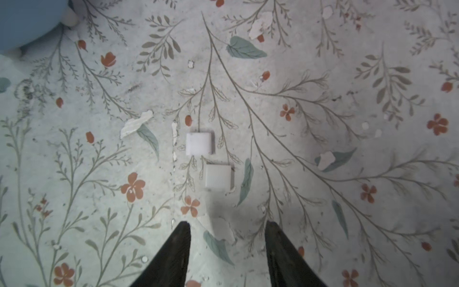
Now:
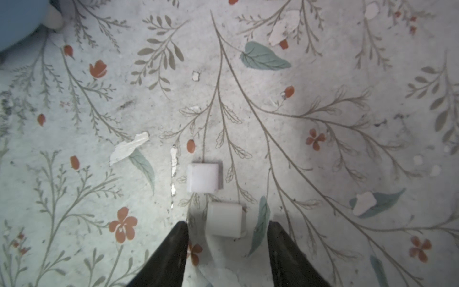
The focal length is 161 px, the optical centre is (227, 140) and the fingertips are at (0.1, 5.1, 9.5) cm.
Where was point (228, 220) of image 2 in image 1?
[220, 178]
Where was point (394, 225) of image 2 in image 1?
[349, 176]
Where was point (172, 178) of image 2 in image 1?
[173, 147]
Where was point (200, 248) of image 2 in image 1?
[198, 202]
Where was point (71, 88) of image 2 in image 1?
[85, 76]
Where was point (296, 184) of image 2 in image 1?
[273, 148]
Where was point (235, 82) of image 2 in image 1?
[223, 69]
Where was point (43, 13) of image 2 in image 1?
[62, 13]
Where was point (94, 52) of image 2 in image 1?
[105, 45]
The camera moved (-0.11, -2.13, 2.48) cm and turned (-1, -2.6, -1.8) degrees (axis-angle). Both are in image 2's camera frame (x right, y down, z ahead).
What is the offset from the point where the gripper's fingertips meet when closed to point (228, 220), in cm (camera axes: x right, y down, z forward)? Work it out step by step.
Match in image 1: (220, 178)
Lens distortion: small
Without the rotation = (220, 178) rotated by (1, 2.6, 1.8) degrees = (226, 175)
Disparity in y = 175 - 220 = -45 px
Pixels from centre = 175 - 140 = 35 px
Depth = (focal length * move down - pixels from centre * move ahead) / disparity = (161 * (-2.13) - 35 * 2.48) / (-45) = (-342.93 - 86.8) / (-45) = -429.73 / (-45) = 9.5 cm
Right of the camera: about 0.0 cm
Down from the camera: about 4.4 cm
From the fingertips = (right, down, depth) - fingertips = (0.0, 4.4, 9.5) - (0.1, 5.1, 9.5) = (-0.1, -0.7, 0.0) cm
Would closing now pinch that exact spot? yes
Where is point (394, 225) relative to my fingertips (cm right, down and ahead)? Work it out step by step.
Match in image 1: (349, 176)
Lens distortion: small
Without the rotation = (349, 176) rotated by (1, 2.6, 1.8) degrees = (359, 178)
Disparity in y = 178 - 225 = -47 px
Pixels from centre = 178 - 140 = 38 px
Depth = (focal length * move down - pixels from centre * move ahead) / disparity = (161 * (-2.13) - 38 * 2.48) / (-47) = (-342.93 - 94.24) / (-47) = -437.17 / (-47) = 9.3 cm
Right of the camera: about 9.7 cm
Down from the camera: about 4.6 cm
From the fingertips = (right, down, depth) - fingertips = (9.7, 4.6, 9.3) - (0.1, 5.1, 9.5) = (9.6, -0.5, -0.2) cm
Would closing now pinch that exact spot? no
